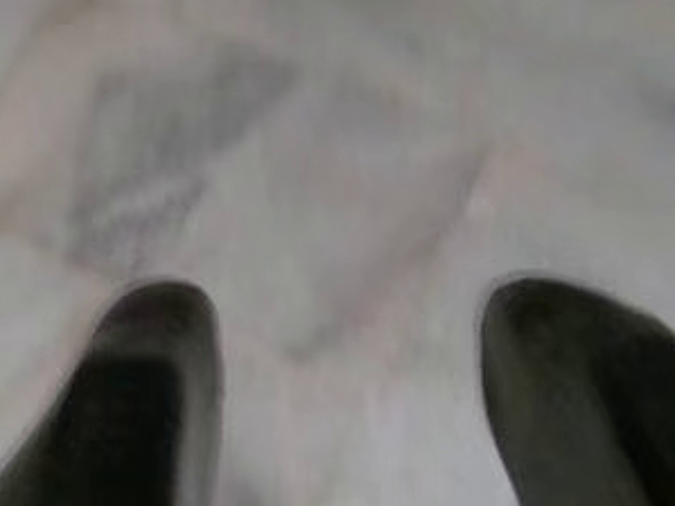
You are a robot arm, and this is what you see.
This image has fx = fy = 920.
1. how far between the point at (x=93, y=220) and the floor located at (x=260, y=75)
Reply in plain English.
Measured in 3D, the distance from the point at (x=93, y=220) to the floor located at (x=260, y=75) is 20.2 cm.
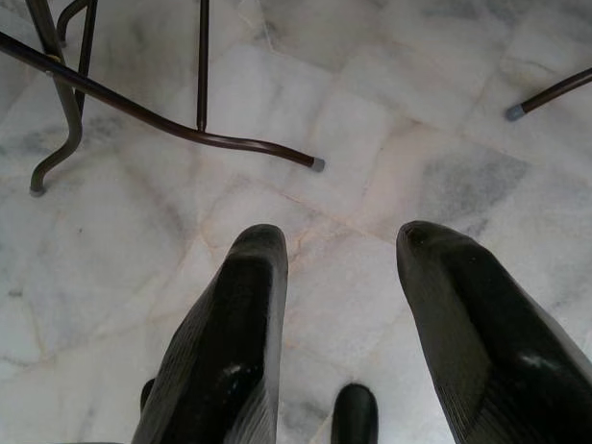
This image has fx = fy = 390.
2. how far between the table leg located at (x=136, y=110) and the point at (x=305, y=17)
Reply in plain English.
Measured in 3D, the distance from the table leg located at (x=136, y=110) to the point at (x=305, y=17) is 49.8 cm.
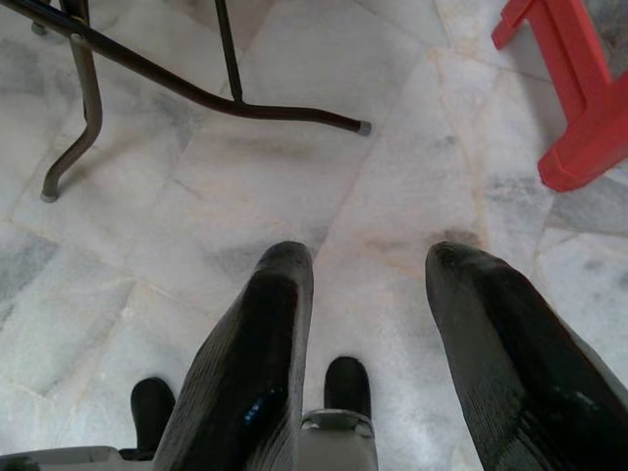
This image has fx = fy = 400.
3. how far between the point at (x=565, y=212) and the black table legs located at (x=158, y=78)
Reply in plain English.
Measured in 3D, the distance from the point at (x=565, y=212) to the black table legs located at (x=158, y=78) is 67.4 cm.
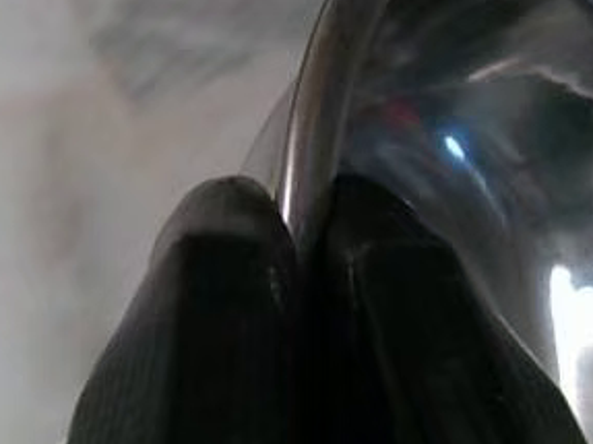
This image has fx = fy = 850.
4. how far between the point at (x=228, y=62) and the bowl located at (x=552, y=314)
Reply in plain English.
Measured in 3D, the distance from the point at (x=228, y=62) to the bowl located at (x=552, y=314) is 54.9 cm.
